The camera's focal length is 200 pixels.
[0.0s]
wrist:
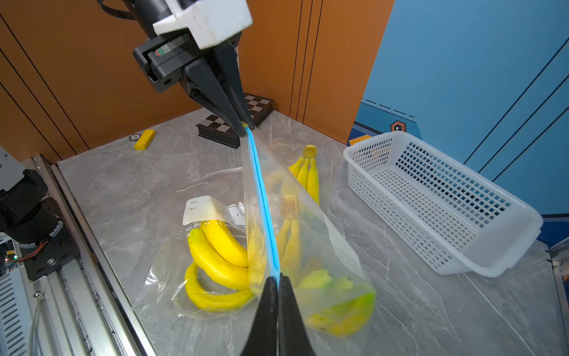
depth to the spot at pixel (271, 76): 85 cm
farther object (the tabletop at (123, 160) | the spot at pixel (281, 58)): the spot at pixel (281, 58)
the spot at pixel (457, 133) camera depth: 53 cm
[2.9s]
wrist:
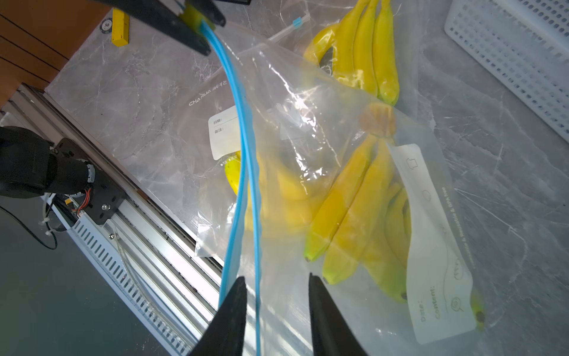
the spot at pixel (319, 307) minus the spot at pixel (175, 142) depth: -31 cm
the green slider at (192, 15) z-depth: 8 cm
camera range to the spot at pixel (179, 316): 32 cm
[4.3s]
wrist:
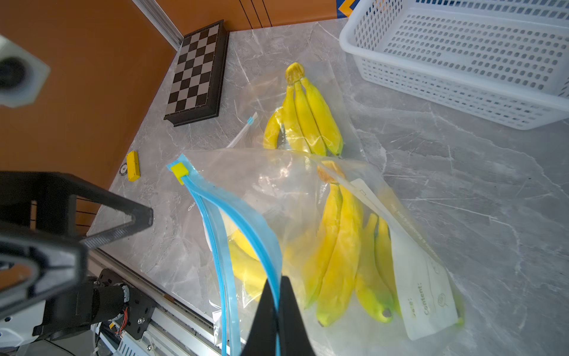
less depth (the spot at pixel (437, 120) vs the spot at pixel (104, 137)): the spot at pixel (437, 120)
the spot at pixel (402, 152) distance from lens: 36 cm
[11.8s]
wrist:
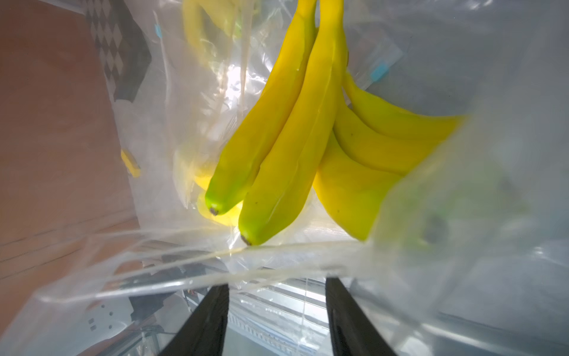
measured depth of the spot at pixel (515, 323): 17 cm
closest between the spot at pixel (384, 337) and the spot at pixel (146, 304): the spot at pixel (384, 337)
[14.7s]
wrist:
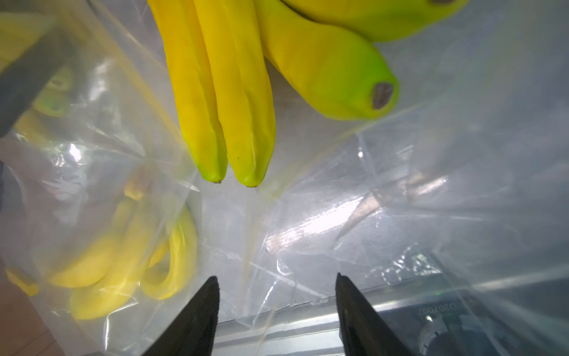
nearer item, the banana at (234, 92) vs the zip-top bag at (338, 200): the banana
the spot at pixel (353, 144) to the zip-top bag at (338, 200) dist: 5 cm
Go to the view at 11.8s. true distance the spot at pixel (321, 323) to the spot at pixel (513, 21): 35 cm
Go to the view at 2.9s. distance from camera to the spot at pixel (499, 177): 30 cm
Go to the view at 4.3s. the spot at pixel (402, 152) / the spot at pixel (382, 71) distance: 14 cm
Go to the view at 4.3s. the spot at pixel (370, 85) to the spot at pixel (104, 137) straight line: 77 cm
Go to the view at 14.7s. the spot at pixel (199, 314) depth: 7 cm
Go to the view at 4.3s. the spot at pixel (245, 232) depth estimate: 9 cm
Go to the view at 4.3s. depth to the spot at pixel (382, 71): 36 cm
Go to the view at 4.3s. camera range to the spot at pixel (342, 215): 27 cm
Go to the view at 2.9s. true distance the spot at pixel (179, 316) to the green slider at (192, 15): 39 cm
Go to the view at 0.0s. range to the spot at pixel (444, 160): 53 cm
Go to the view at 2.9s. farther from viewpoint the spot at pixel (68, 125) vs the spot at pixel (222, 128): the spot at pixel (68, 125)
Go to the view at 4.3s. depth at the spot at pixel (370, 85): 42 cm
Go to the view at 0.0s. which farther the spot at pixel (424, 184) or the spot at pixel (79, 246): the spot at pixel (424, 184)
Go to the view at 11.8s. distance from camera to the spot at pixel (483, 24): 15 cm
